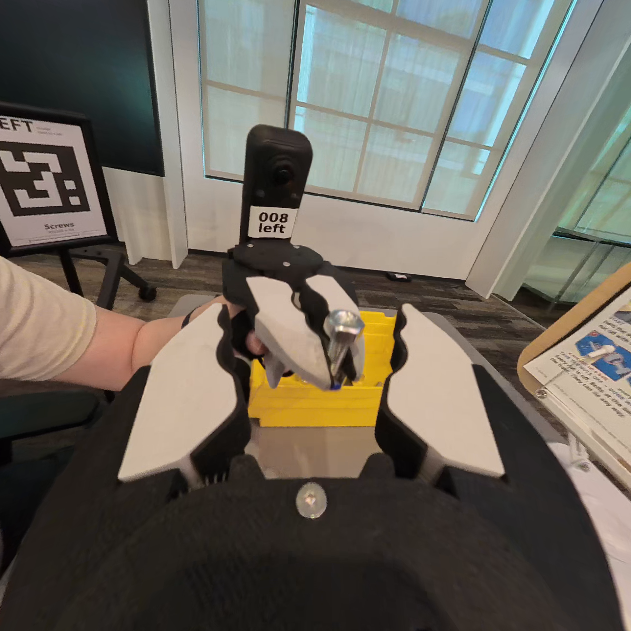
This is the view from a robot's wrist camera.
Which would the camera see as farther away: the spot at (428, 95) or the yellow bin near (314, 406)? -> The spot at (428, 95).
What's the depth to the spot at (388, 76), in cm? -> About 230.7 centimetres from the camera.
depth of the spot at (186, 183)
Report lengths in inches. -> Close to 95.9 inches.
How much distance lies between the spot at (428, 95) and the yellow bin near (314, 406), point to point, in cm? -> They're about 313.0 centimetres apart.
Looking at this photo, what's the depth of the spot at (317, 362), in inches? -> 5.1 inches or so.
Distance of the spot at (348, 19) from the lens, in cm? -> Close to 209.1 centimetres.
